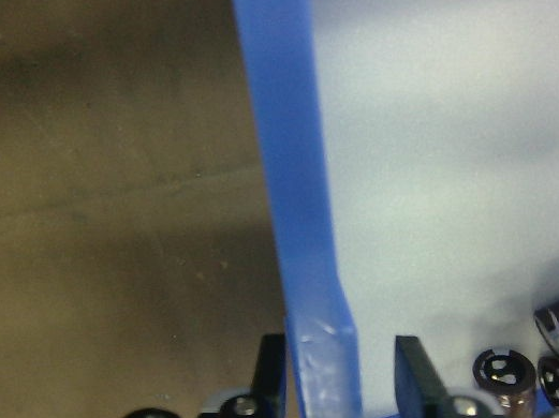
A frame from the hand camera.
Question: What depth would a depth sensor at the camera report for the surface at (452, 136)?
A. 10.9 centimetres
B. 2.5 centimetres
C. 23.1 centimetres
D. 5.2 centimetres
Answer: C.

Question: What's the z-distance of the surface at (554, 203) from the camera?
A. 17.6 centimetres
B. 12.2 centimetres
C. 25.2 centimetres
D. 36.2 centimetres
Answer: C.

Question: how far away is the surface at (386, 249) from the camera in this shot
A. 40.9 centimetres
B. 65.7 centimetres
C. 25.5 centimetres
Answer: C.

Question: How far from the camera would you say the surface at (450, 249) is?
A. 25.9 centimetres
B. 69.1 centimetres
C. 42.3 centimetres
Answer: A.

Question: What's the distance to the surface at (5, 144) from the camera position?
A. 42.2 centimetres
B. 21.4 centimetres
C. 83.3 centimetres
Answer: B.

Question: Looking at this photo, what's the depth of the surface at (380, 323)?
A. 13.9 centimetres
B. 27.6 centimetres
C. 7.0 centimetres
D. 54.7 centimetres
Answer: B.

